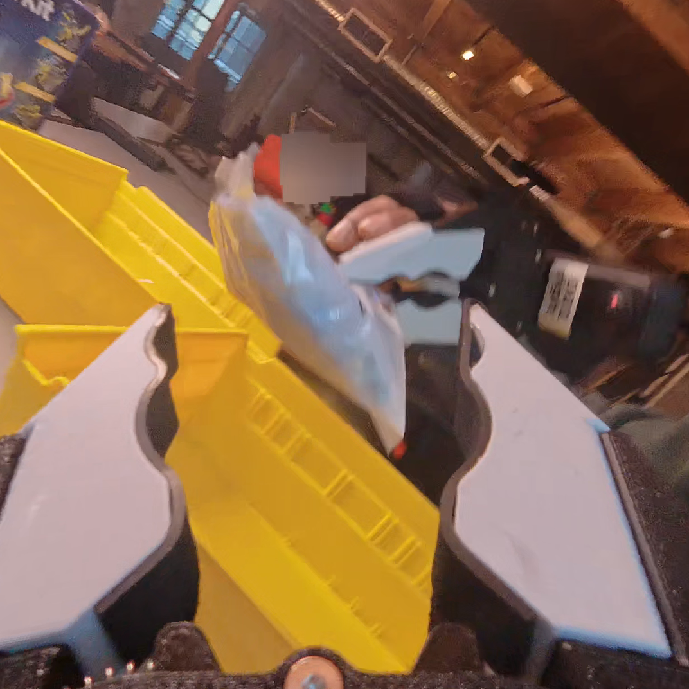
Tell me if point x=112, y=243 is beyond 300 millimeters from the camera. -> Yep.
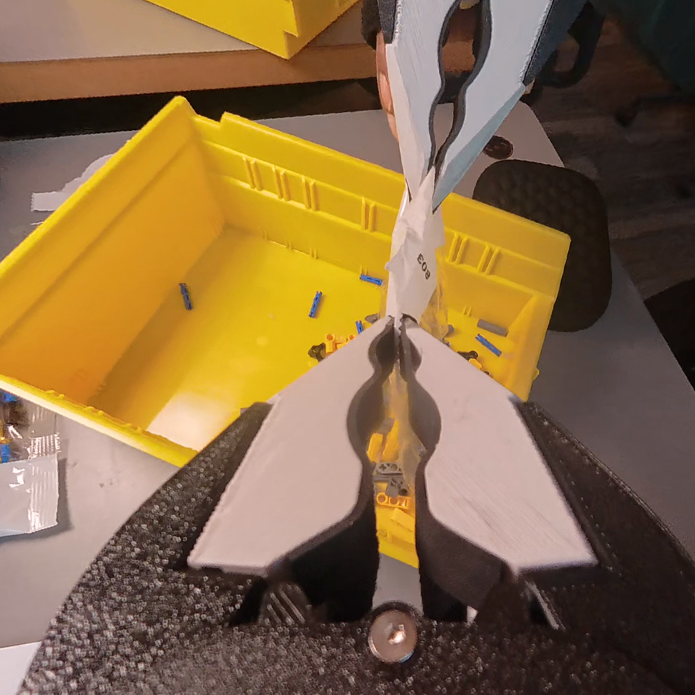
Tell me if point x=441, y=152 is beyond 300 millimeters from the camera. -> Nope.
